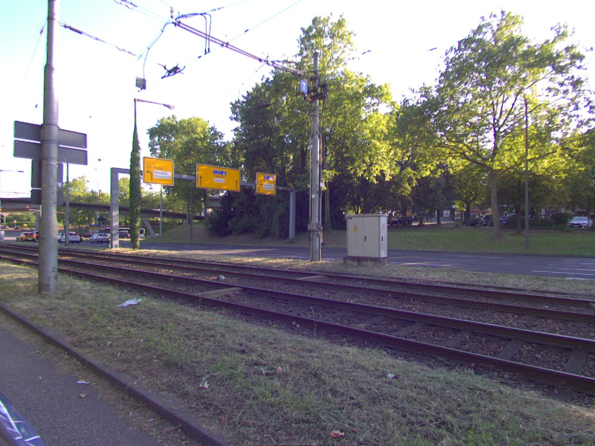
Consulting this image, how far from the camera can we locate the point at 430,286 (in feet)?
30.8

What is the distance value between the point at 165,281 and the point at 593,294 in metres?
10.7

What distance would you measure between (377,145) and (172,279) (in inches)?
1039

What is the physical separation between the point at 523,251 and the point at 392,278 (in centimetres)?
1799

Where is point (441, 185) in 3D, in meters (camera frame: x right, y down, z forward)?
(20.69, -5.27, 53.28)

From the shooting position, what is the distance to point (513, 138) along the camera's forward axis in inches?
1011

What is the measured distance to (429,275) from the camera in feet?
35.0

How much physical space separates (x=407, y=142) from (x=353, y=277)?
22.3 metres

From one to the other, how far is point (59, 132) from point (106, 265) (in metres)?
9.66

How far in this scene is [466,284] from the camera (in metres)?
9.54

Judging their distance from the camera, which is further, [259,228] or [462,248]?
[259,228]

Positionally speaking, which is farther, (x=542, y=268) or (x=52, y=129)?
(x=542, y=268)

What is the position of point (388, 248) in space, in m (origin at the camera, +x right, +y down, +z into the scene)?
(3.16, 0.85, 12.86)

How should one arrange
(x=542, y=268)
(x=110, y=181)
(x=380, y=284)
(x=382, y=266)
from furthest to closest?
(x=110, y=181)
(x=542, y=268)
(x=382, y=266)
(x=380, y=284)

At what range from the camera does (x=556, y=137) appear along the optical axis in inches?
970

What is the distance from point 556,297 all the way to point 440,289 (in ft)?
7.81

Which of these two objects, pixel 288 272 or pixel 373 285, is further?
pixel 288 272

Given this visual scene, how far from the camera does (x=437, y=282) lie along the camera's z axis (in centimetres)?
993

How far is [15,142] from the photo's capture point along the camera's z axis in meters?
7.63

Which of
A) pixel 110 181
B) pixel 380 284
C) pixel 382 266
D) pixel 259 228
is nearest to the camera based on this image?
pixel 380 284

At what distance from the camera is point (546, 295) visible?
7707mm

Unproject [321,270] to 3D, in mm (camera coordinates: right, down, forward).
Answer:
(827, 1599, 12782)

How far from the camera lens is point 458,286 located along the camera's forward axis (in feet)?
31.3
